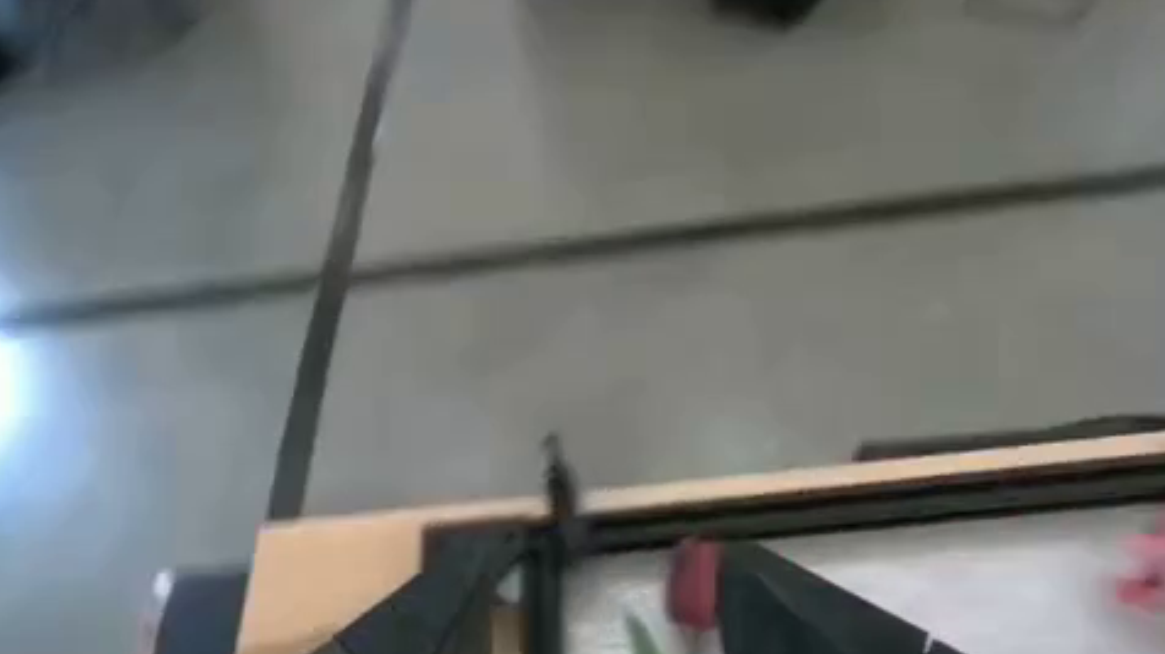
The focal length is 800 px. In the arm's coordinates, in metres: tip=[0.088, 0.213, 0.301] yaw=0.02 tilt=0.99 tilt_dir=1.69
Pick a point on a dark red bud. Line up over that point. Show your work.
Dark red bud: pixel (693, 581)
Where the gripper would land: below the image
Offset right in the image ≈ 0.030 m
Offset up in the image ≈ 0.135 m
Image right, in the arm's axes = (cos(yaw), sin(yaw)) = (cos(0.02), sin(0.02)) = (1.000, 0.020)
Image up, in the arm's axes = (-sin(yaw), cos(yaw)) = (-0.020, 1.000)
Move = offset right * image right + offset up * image up = 0.030 * (1.000, 0.020) + 0.135 * (-0.020, 1.000) = (0.027, 0.136) m
New position = tip + move = (0.088, 0.213) + (0.027, 0.136) = (0.115, 0.349) m
Distance to move = sqrt(0.027^2 + 0.136^2) = 0.139 m
Lined up already (within 0.02 m)? 0.139 >= 0.02, so no
